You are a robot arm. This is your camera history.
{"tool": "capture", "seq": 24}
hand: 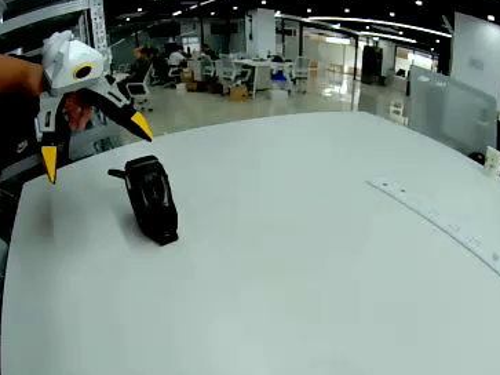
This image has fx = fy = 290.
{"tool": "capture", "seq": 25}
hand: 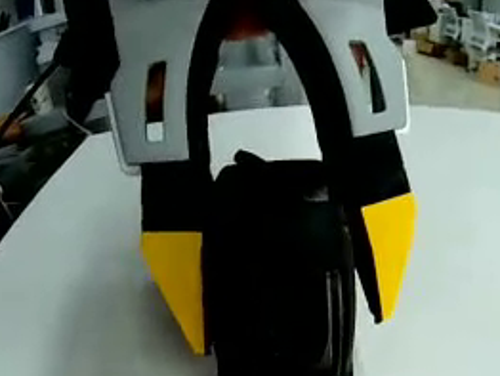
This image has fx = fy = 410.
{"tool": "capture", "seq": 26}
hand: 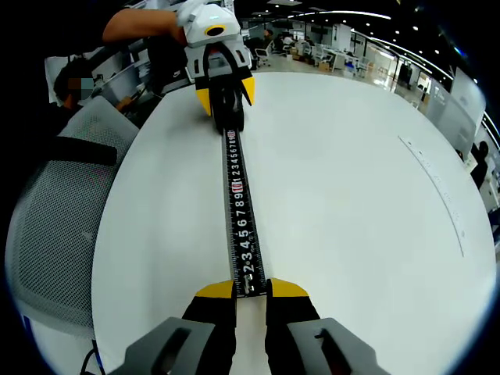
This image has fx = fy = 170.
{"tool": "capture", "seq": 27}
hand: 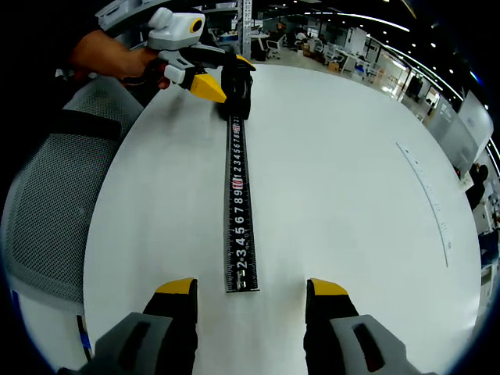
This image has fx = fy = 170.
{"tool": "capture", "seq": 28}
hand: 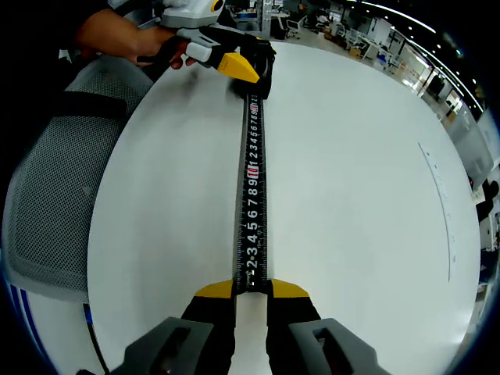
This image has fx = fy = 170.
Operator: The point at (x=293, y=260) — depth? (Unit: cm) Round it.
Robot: approximately 14 cm
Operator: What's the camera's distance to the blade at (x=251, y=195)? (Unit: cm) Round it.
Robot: approximately 13 cm
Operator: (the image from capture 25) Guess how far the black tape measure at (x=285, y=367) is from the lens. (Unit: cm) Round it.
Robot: approximately 11 cm
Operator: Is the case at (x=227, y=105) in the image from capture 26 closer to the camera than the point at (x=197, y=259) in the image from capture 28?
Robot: no
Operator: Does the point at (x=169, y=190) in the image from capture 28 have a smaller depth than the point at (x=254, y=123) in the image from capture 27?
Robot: yes
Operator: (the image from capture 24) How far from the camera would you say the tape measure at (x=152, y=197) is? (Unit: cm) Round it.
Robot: approximately 33 cm
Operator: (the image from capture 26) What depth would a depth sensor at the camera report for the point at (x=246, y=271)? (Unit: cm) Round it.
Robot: approximately 12 cm
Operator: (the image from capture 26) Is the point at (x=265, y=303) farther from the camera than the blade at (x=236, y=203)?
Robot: no
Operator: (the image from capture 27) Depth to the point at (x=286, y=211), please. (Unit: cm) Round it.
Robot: approximately 17 cm
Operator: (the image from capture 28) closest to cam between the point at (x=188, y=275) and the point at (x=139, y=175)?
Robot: the point at (x=188, y=275)
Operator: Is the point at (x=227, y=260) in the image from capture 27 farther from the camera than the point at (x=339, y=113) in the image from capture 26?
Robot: no
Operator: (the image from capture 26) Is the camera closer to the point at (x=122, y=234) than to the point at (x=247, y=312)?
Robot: no
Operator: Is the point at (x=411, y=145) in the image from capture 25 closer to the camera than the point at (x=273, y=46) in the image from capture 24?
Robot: yes
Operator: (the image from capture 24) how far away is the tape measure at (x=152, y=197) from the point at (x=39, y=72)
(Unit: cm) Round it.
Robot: approximately 27 cm
